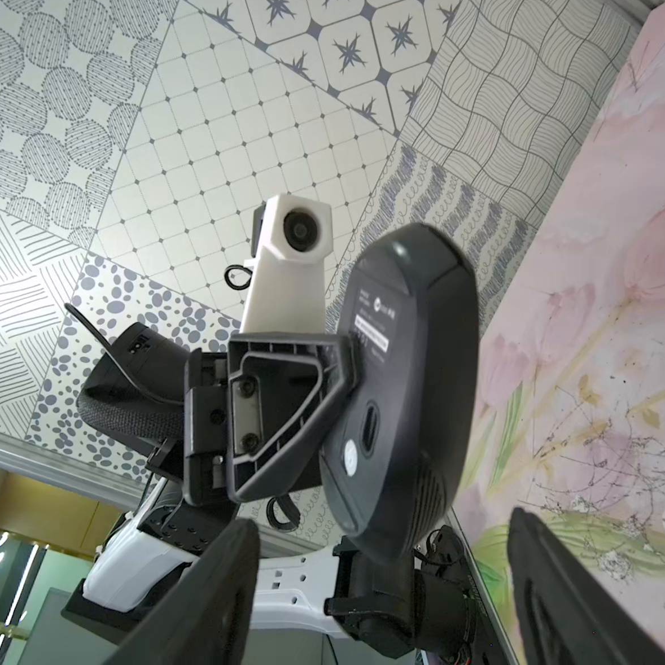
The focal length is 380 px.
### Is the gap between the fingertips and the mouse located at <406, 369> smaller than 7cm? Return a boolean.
True

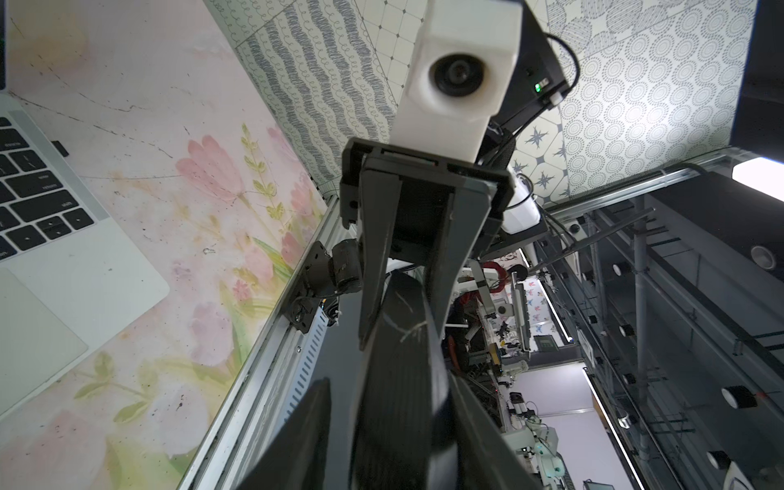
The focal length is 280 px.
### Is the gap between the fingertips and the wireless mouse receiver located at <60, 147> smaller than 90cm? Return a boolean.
True

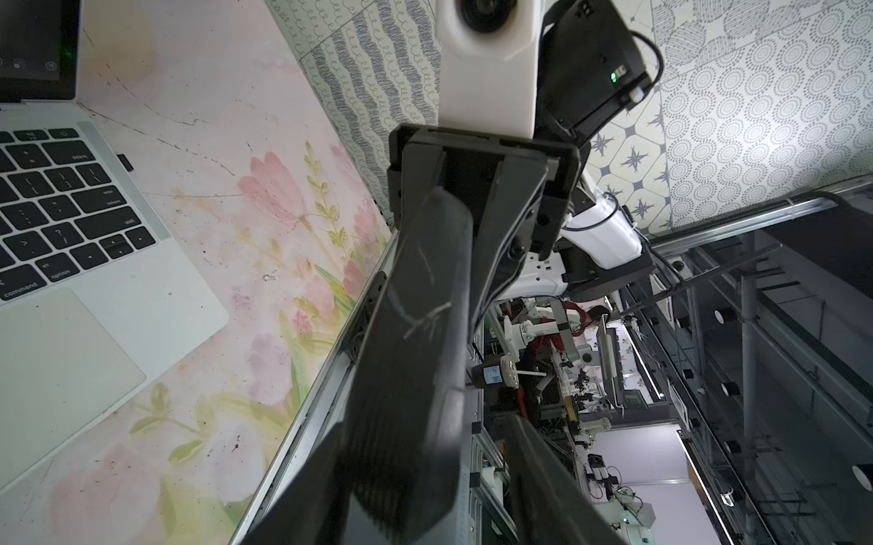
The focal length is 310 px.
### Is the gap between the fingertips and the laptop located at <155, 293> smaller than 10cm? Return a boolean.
False

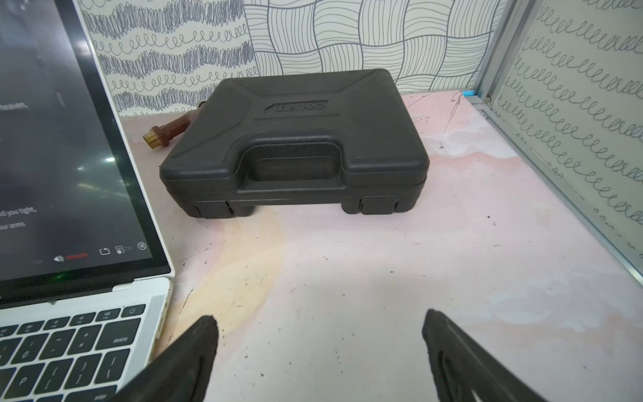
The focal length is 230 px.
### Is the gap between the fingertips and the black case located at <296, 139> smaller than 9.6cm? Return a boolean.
False

